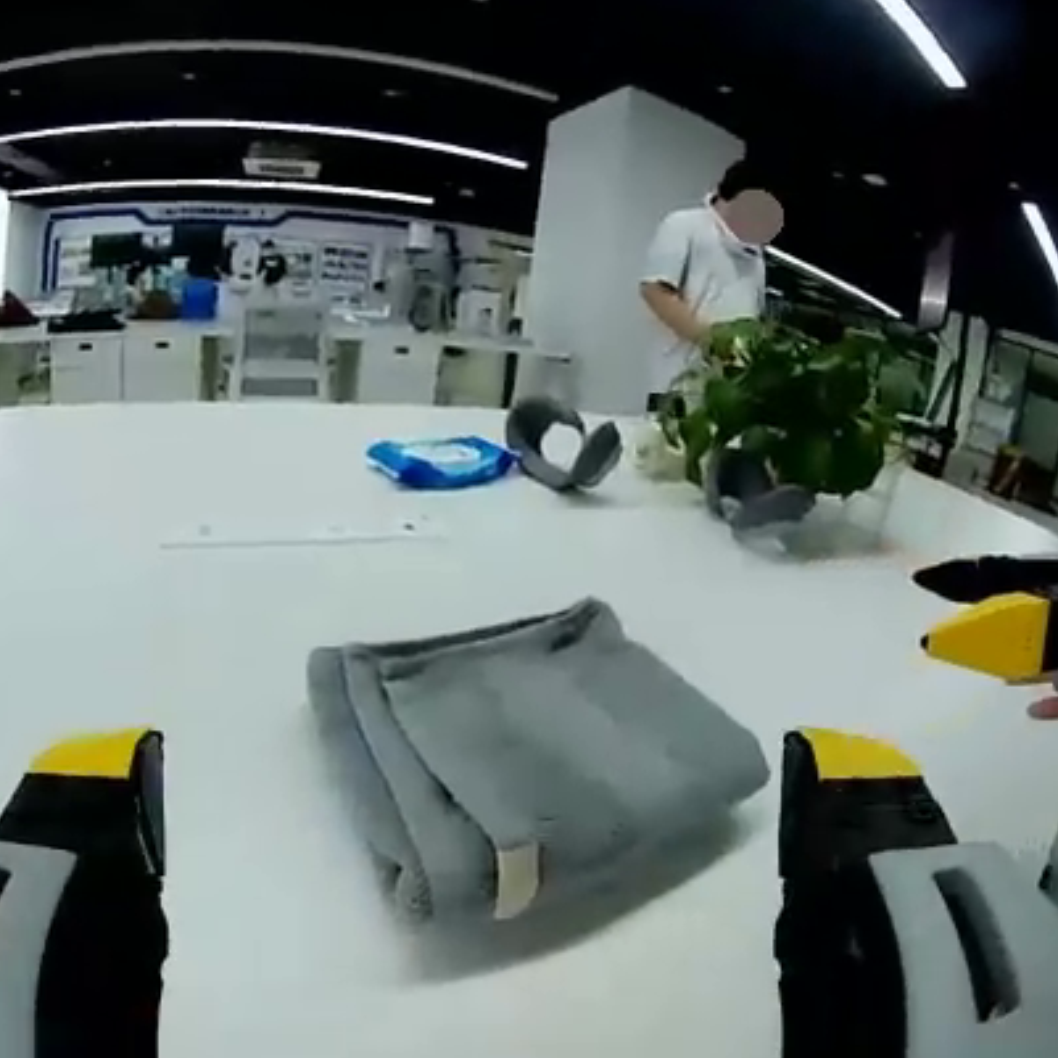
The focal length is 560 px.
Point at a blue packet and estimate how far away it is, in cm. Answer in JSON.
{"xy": [423, 463], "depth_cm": 66.2}
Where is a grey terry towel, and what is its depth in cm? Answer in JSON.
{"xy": [510, 758], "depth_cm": 22.2}
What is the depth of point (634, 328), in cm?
328.2
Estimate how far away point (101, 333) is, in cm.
214.2
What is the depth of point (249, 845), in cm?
19.2
